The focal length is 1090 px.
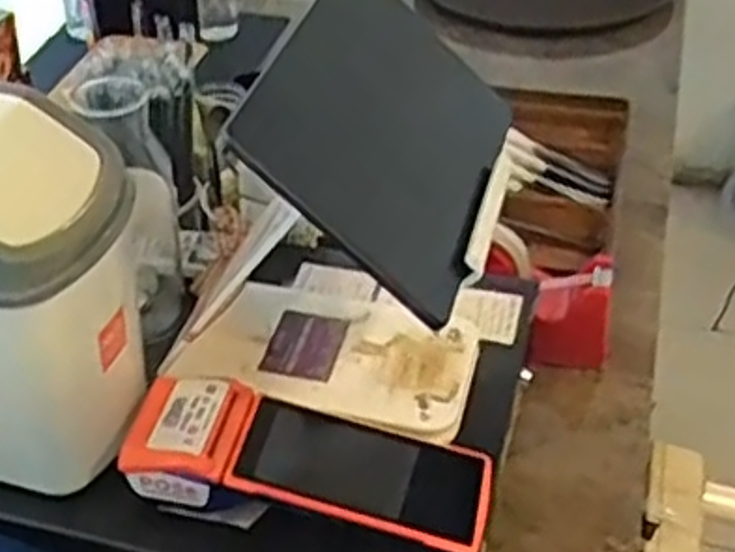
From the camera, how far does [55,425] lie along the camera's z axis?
634 millimetres

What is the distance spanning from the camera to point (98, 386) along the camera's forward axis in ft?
2.07

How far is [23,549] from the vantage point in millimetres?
647

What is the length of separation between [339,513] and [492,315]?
0.783ft

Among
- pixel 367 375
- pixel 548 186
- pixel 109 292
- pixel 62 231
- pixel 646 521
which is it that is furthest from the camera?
pixel 548 186

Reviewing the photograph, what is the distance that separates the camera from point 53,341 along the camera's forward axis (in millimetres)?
611

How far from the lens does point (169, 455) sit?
0.63 m

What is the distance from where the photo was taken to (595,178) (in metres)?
1.12

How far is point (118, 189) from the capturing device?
0.61m

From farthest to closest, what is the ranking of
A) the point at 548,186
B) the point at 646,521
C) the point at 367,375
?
1. the point at 548,186
2. the point at 646,521
3. the point at 367,375

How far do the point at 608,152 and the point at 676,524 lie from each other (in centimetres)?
42.2

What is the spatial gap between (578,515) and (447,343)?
0.16 m

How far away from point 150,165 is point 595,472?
15.54 inches

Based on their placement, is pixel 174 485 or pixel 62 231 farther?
pixel 174 485

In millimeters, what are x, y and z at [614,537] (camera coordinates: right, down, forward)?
(173, 185, 779)

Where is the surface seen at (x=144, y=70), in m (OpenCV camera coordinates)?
(-0.178, -0.164, 0.869)

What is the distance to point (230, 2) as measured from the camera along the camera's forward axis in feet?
4.42

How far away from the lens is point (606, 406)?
0.88 metres

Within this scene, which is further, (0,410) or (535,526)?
(535,526)

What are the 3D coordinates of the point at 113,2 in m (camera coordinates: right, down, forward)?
(-0.289, -0.310, 1.236)

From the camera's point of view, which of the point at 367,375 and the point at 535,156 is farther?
the point at 535,156

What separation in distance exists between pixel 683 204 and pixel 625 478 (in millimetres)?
1800

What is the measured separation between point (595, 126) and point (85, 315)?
70.3 centimetres
